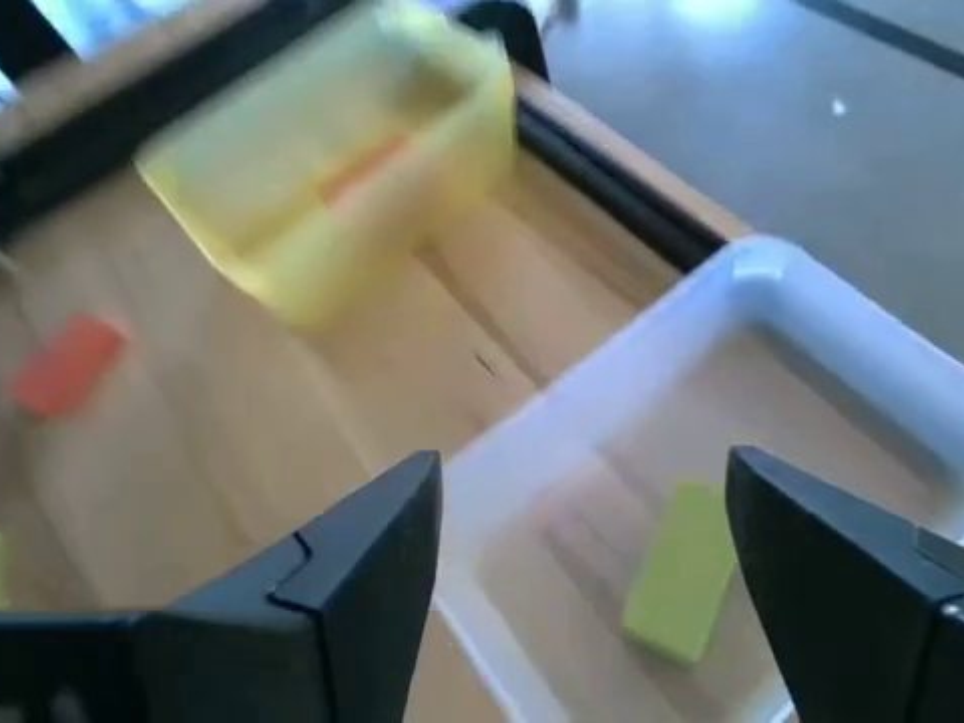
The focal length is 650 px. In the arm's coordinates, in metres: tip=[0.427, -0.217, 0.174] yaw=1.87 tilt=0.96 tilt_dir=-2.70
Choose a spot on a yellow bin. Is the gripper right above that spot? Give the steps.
Yellow bin: pixel (336, 157)
Spot straight below the gripper: (641, 646)
Gap right in the picture ≈ -0.173 m
Gap up in the picture ≈ 0.309 m
Picture right, in the arm's axes = (cos(yaw), sin(yaw)) = (cos(1.87), sin(1.87)) = (-0.295, 0.956)
Picture up, in the arm's axes = (-sin(yaw), cos(yaw)) = (-0.956, -0.295)
Move = gap right × picture right + gap up × picture up = -0.173 × (-0.295, 0.956) + 0.309 × (-0.956, -0.295) = (-0.244, -0.257) m
New position = tip + move = (0.427, -0.217) + (-0.244, -0.257) = (0.183, -0.474) m
Distance to move = √((-0.244)² + (-0.257)²) = 0.354 m
Lined up (within 0.02 m)? 0.354 ≥ 0.02, so no
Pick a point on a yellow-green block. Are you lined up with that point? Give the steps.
Yellow-green block: pixel (679, 585)
Spot straight below the gripper: (641, 646)
Gap right in the picture ≈ 0.016 m
Gap up in the picture ≈ 0.019 m
Picture right, in the arm's axes = (cos(yaw), sin(yaw)) = (cos(1.87), sin(1.87)) = (-0.295, 0.956)
Picture up, in the arm's axes = (-sin(yaw), cos(yaw)) = (-0.956, -0.295)
Move = gap right × picture right + gap up × picture up = 0.016 × (-0.295, 0.956) + 0.019 × (-0.956, -0.295) = (-0.023, 0.010) m
New position = tip + move = (0.427, -0.217) + (-0.023, 0.010) = (0.404, -0.207) m
Distance to move = √((-0.023)² + 0.010²) = 0.025 m
Lined up (within 0.02 m)? 0.025 ≥ 0.02, so no
